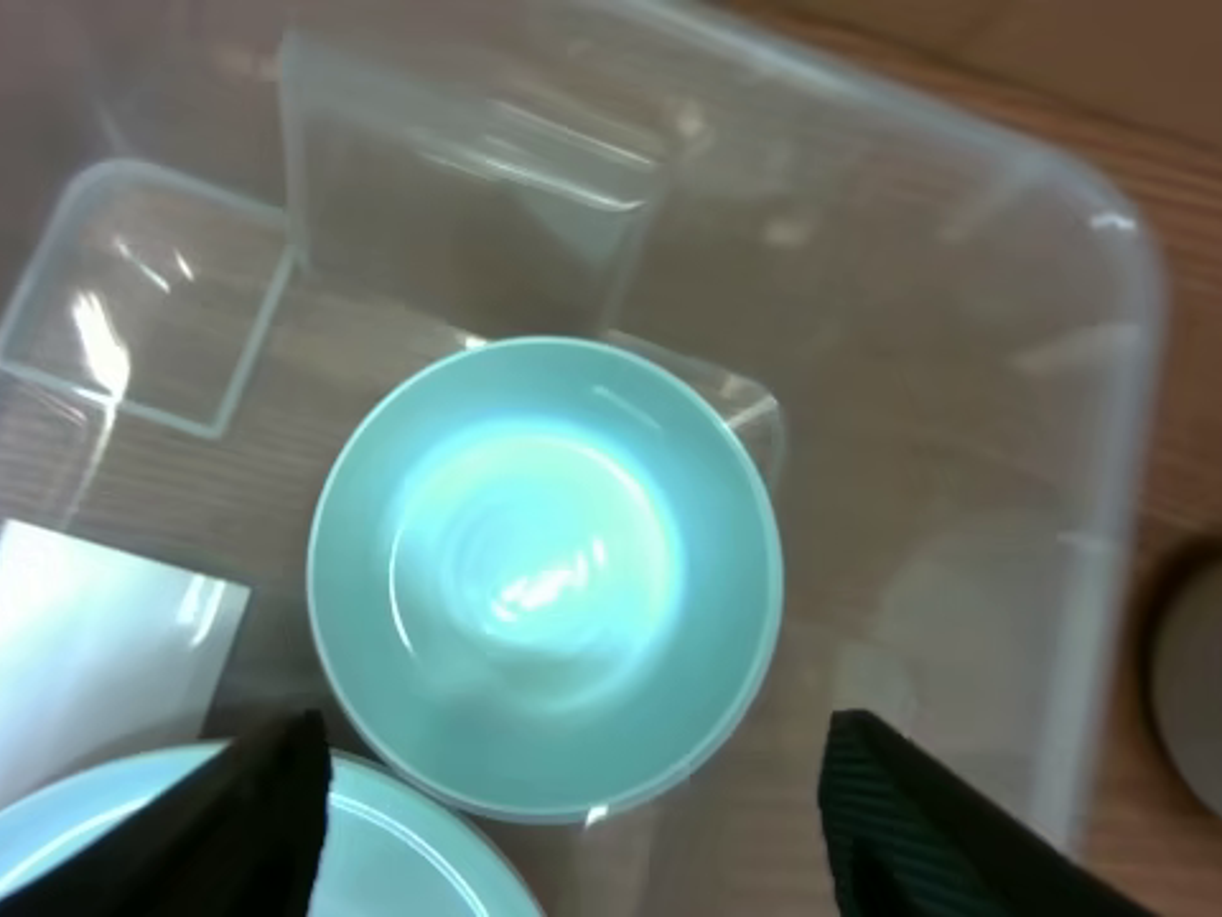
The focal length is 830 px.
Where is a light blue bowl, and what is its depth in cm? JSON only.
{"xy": [548, 556], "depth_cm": 24.6}
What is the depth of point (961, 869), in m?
0.062
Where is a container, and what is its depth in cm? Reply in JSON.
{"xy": [146, 220], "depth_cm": 26.3}
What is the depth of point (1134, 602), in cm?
29.9
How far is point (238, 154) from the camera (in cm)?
27.1
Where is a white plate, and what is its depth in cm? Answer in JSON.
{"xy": [406, 864], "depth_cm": 22.2}
